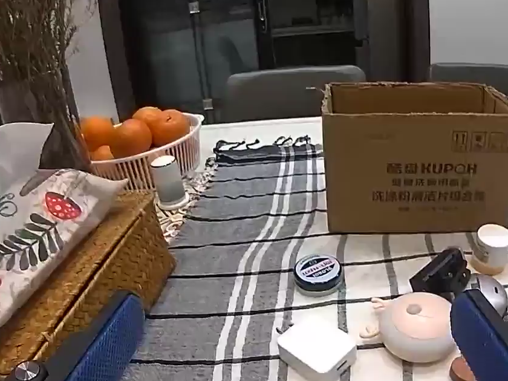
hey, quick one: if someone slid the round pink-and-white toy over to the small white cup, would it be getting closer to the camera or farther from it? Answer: farther
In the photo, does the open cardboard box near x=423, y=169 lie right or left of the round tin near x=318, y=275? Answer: right
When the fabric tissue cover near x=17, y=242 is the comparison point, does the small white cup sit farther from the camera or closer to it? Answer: farther
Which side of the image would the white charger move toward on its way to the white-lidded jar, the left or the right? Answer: right
